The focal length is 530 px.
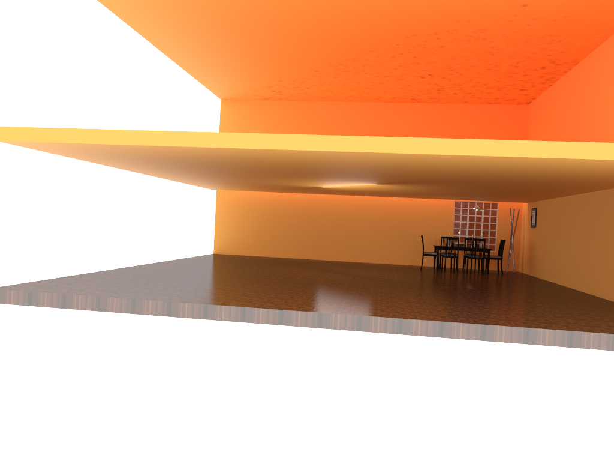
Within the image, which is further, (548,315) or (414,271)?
(414,271)

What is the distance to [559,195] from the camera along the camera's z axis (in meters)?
10.2

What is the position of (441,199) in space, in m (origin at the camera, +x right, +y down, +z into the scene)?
(3.44, -0.79, 13.67)

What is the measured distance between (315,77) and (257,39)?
255 cm

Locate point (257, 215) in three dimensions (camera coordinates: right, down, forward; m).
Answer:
(-1.33, -0.41, 14.33)

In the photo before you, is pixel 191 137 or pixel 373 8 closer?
pixel 191 137

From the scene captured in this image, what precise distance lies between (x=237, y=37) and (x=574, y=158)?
6343 mm

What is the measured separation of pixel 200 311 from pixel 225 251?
8696 mm

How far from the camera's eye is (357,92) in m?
13.0

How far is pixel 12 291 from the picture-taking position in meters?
6.14

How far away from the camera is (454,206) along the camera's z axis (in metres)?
13.6

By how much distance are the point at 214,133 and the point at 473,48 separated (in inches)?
228

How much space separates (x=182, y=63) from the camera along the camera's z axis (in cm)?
1124

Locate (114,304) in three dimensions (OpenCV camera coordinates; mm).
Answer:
(-2158, 831, 5970)

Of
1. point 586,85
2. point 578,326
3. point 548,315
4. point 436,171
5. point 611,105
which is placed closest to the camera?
point 578,326

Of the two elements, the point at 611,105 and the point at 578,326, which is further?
the point at 611,105

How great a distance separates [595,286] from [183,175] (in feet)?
24.1

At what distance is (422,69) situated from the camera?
1086cm

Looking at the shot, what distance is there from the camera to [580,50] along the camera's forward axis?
30.4 ft

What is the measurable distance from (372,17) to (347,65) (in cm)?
255

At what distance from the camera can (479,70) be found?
10.7 meters

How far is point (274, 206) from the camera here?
14.3 metres

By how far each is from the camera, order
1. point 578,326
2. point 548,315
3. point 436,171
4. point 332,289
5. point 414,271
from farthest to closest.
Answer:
point 414,271, point 332,289, point 436,171, point 548,315, point 578,326
